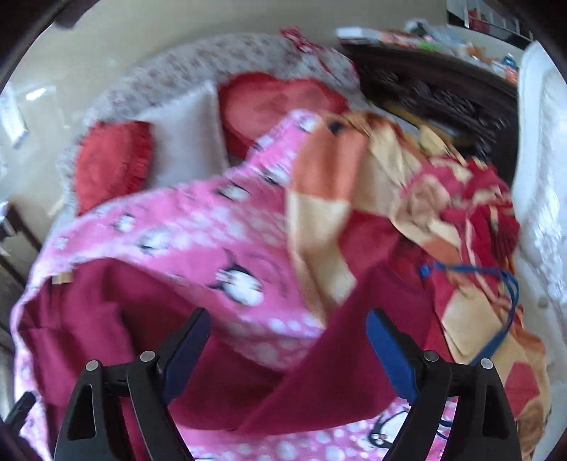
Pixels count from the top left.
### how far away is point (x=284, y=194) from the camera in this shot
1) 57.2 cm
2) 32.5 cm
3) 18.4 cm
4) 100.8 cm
2

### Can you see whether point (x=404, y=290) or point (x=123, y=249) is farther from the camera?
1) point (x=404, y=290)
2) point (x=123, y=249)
2

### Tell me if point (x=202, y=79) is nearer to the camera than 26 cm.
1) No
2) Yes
1

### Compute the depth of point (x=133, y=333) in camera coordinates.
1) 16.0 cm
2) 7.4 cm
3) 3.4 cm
1

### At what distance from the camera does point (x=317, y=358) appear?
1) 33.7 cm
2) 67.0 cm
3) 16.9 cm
3

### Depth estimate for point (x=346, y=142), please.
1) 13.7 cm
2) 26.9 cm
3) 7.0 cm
2

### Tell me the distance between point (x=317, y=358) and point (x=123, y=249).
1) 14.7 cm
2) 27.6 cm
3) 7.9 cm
2

